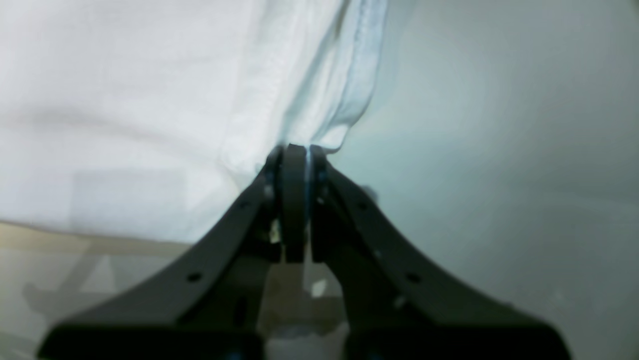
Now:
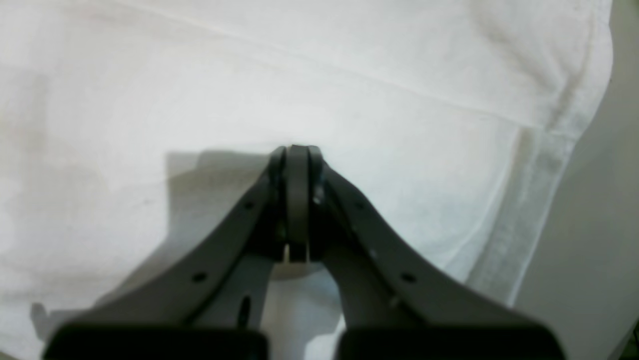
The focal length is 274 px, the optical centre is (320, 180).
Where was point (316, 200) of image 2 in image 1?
moved
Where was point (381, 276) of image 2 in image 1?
on the gripper
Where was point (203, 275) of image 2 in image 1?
on the gripper
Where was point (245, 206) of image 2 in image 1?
on the gripper
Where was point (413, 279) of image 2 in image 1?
on the gripper
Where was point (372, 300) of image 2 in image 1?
on the gripper
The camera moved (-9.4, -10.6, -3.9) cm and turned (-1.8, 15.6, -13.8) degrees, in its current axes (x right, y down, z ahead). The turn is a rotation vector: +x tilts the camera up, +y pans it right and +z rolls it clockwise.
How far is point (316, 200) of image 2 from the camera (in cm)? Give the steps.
Same point in image 1: it moved, so can't triangulate
Estimated depth ≈ 9.6 cm
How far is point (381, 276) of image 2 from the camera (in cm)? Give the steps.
Same point in image 1: it moves with the camera, so can't triangulate
Estimated depth ≈ 5.9 cm
